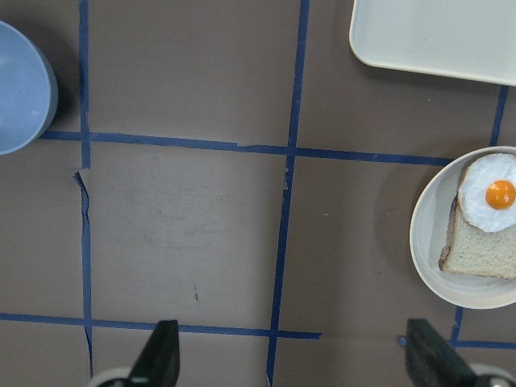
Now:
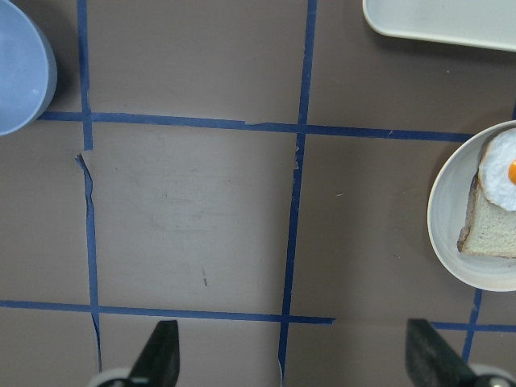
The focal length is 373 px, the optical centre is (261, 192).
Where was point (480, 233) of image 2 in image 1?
[460, 253]
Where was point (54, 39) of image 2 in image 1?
[56, 62]
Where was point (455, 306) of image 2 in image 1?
[437, 323]
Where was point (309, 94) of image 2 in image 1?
[298, 119]
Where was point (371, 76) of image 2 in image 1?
[357, 103]
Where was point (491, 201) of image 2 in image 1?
[470, 222]
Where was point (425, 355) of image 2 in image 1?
on the gripper
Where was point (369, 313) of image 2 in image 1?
[355, 328]
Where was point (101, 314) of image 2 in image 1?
[94, 328]
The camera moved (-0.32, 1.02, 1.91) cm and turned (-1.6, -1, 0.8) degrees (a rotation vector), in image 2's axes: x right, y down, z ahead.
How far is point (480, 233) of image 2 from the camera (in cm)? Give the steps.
In image 1: (460, 253)
Lens distortion: small
Without the rotation = (460, 253) rotated by (1.6, 1, -0.8) degrees = (468, 240)
Shift in x = 468 − 480 = -12 px
Pixels from centre = 468 − 261 = 207 px
Depth = (focal length × move right − pixels from centre × move ahead) / shift = (373 × (-0.32) − 207 × 1.91) / (-12) = (-119.36 − 395.37) / (-12) = -514.73 / (-12) = 42.9 cm
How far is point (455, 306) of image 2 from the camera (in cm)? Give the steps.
In image 1: (437, 323)
Lens distortion: small
Without the rotation = (437, 323) rotated by (1.6, 1, -0.8) degrees = (445, 310)
Shift in x = 445 − 455 = -10 px
Pixels from centre = 445 − 261 = 184 px
Depth = (focal length × move right − pixels from centre × move ahead) / shift = (373 × (-0.32) − 184 × 1.91) / (-10) = (-119.36 − 351.44) / (-10) = -470.8 / (-10) = 47.1 cm
